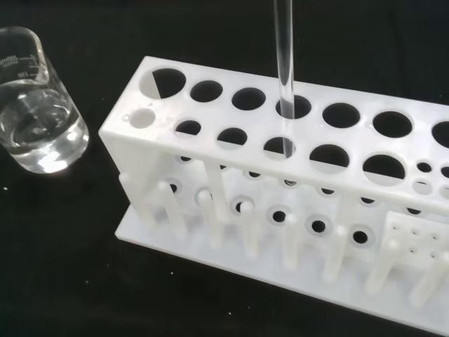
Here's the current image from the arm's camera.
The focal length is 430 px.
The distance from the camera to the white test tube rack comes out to 9.2 inches.
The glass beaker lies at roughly 12.9 inches from the camera.
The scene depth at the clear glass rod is 8.4 inches.
